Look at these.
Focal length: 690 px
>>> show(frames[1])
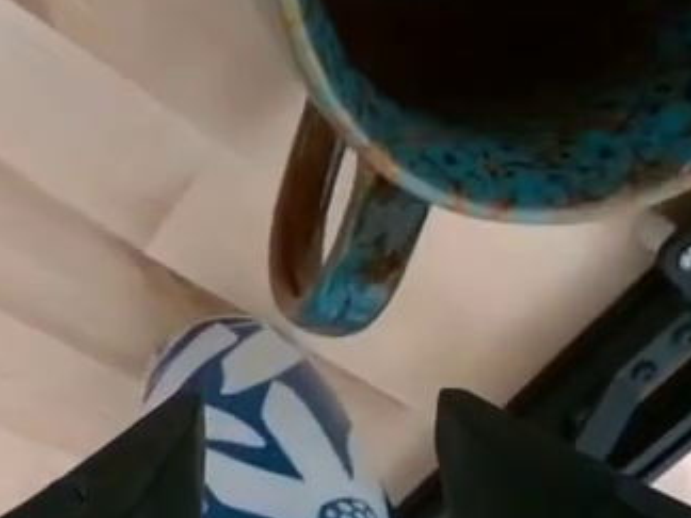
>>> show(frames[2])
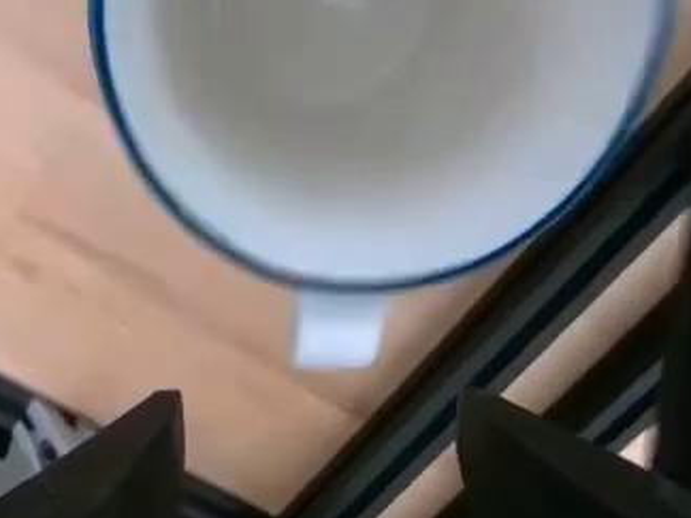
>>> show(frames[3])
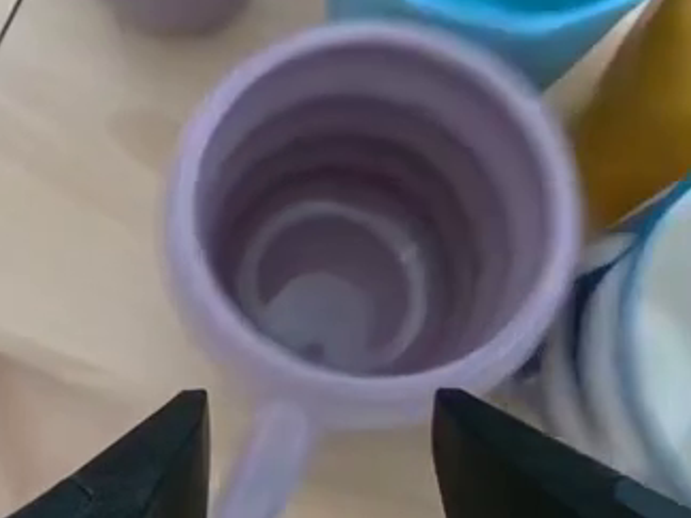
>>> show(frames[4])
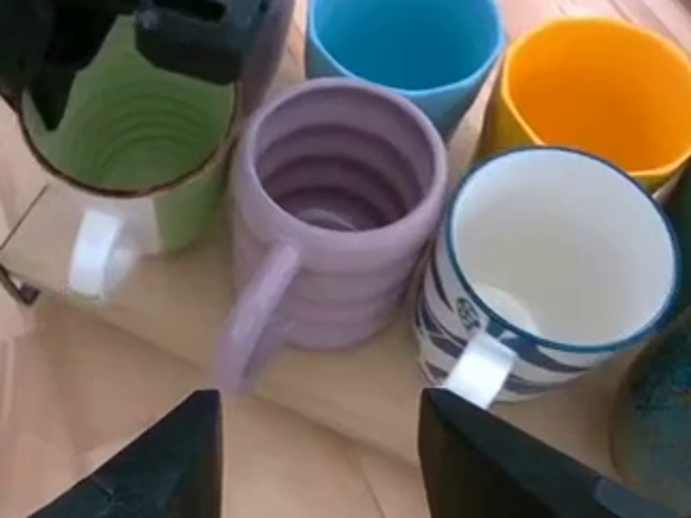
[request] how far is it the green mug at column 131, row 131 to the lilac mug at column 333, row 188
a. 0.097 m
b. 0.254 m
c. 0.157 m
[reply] a. 0.097 m
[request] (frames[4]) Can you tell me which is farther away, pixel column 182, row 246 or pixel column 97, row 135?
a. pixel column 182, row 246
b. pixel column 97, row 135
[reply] a. pixel column 182, row 246
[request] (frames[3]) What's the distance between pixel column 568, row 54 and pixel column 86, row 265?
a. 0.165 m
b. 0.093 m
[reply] a. 0.165 m
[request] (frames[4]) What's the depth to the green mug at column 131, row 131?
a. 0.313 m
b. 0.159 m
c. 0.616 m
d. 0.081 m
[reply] a. 0.313 m
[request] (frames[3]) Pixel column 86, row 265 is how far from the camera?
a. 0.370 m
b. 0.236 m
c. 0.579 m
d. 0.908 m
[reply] b. 0.236 m
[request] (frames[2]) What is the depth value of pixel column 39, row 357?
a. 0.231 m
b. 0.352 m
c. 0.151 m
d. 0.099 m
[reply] a. 0.231 m
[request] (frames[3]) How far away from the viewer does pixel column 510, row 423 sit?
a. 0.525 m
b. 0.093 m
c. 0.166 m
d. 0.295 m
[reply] b. 0.093 m
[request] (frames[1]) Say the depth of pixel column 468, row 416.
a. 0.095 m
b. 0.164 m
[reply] a. 0.095 m
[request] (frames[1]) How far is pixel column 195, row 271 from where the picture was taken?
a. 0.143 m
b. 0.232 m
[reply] b. 0.232 m
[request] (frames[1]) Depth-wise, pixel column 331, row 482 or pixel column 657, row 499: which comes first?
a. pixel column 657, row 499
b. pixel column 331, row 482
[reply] a. pixel column 657, row 499
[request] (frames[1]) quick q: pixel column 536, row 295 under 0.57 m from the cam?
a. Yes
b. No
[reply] a. Yes
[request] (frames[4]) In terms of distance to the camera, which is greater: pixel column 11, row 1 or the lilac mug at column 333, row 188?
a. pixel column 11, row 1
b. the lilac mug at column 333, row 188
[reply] b. the lilac mug at column 333, row 188
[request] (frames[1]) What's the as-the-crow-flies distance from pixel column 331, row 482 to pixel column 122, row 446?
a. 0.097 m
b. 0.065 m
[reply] a. 0.097 m
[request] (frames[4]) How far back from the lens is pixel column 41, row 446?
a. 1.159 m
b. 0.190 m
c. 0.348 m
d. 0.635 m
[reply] c. 0.348 m
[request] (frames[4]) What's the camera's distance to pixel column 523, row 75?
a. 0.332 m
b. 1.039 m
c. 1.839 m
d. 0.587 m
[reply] a. 0.332 m
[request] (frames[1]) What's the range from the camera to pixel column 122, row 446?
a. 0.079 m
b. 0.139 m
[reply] a. 0.079 m
